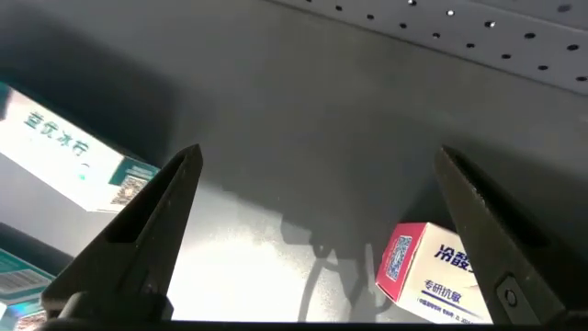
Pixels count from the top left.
closer to camera: pixel (328, 261) or pixel (250, 97)? -> Pixel (328, 261).
Seen from the camera, which is farther off, pixel (38, 268) or pixel (417, 295)? -> Pixel (38, 268).
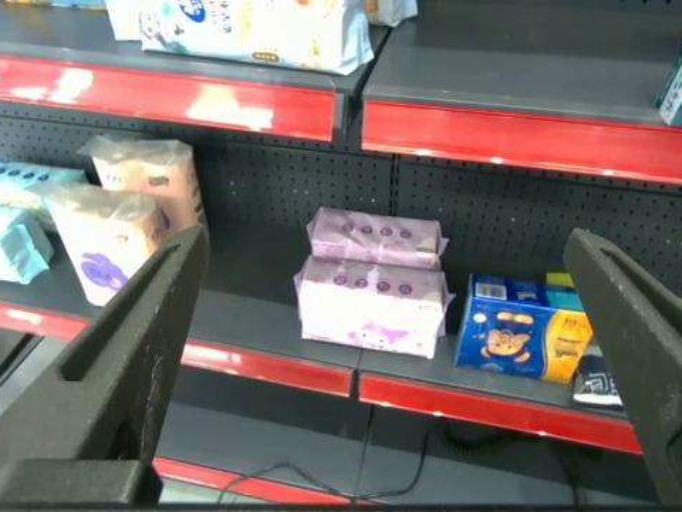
closer to camera: pixel (264, 384) or pixel (374, 50)? -> Pixel (374, 50).
Seen from the camera, which is farther off, pixel (232, 296) or pixel (408, 339)? -> Pixel (232, 296).
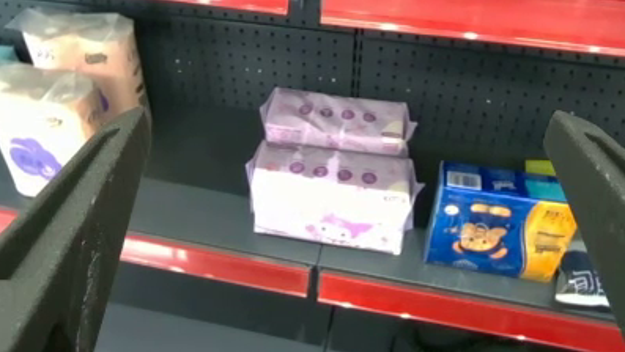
closer to camera: pixel (348, 330) or pixel (606, 118)? -> Pixel (606, 118).
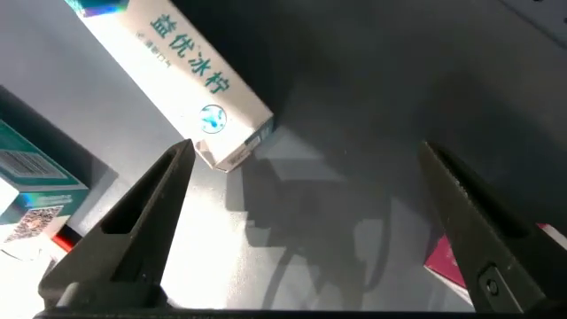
closer to camera: pixel (452, 77) or pixel (470, 242)? -> Pixel (470, 242).
